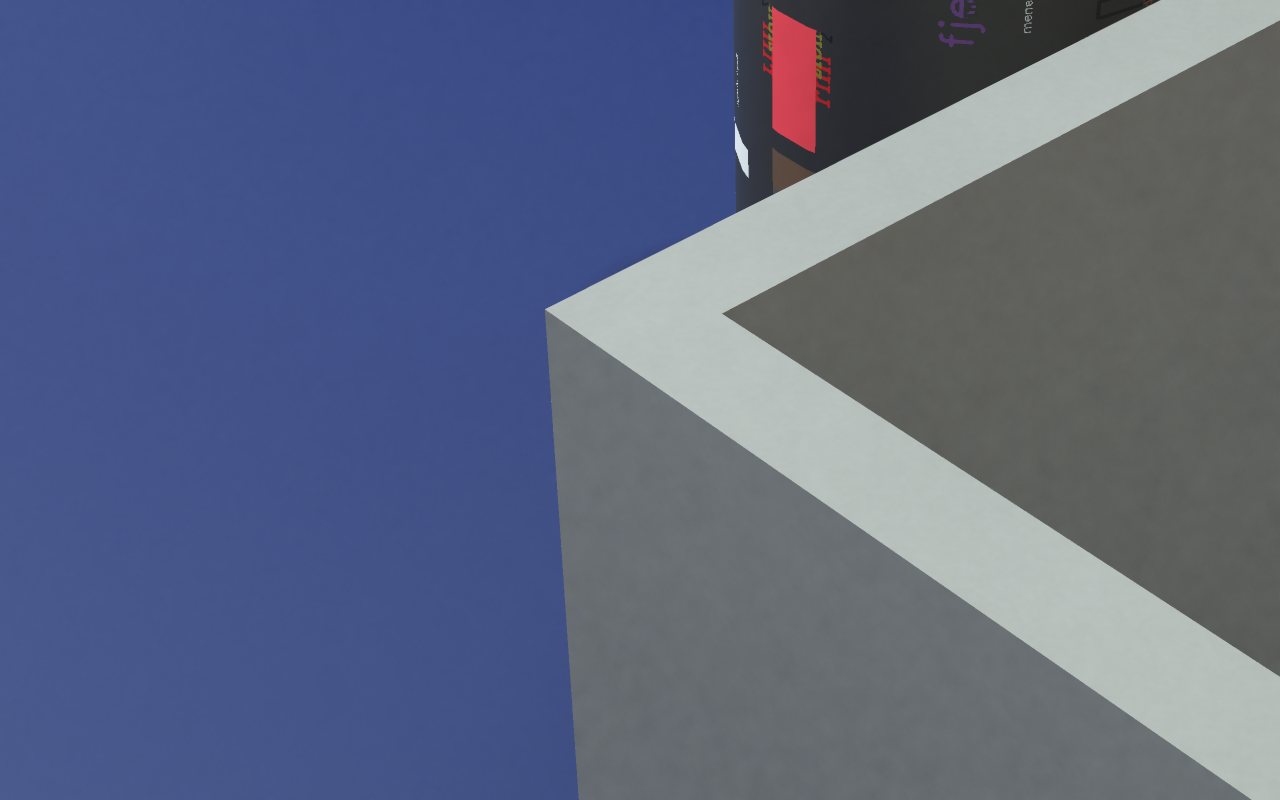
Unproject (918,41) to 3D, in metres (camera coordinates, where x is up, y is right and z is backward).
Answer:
(0.042, 0.033, -0.303)

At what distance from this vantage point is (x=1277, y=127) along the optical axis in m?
0.270

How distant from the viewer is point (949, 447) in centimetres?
25.7

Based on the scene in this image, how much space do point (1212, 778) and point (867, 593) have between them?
0.035 metres

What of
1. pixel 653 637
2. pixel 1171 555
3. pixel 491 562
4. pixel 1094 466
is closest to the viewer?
pixel 653 637

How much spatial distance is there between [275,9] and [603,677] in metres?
0.298

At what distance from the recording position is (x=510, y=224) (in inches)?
17.82

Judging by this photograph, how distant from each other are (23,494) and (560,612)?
3.49 inches

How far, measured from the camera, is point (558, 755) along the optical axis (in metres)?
0.349

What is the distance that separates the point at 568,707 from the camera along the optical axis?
35.7 centimetres

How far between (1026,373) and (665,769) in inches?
2.15

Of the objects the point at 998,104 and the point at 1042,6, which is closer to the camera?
the point at 998,104

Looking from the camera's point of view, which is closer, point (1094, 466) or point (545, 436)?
point (1094, 466)

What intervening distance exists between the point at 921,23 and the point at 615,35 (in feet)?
0.683

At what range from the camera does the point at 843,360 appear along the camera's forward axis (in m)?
0.239

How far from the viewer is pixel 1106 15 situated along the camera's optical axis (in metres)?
0.302

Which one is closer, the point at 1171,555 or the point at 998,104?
the point at 998,104

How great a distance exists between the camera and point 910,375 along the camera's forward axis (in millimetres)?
247

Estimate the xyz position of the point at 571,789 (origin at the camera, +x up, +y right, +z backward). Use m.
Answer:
(-0.052, -0.009, -0.344)

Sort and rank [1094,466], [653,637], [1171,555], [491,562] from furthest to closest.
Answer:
1. [491,562]
2. [1171,555]
3. [1094,466]
4. [653,637]

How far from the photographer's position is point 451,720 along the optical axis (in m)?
0.355

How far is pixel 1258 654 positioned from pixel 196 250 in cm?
20.7

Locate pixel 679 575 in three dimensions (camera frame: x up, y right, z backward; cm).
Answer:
(-1.5, 0.3, -22.6)
